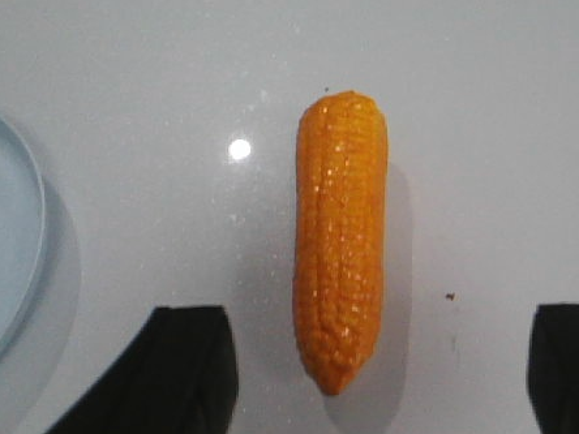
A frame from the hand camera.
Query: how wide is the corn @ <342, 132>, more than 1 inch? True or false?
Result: True
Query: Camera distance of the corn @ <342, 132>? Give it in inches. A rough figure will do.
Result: About 12 inches
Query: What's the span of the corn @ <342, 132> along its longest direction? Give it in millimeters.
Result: About 136 millimeters
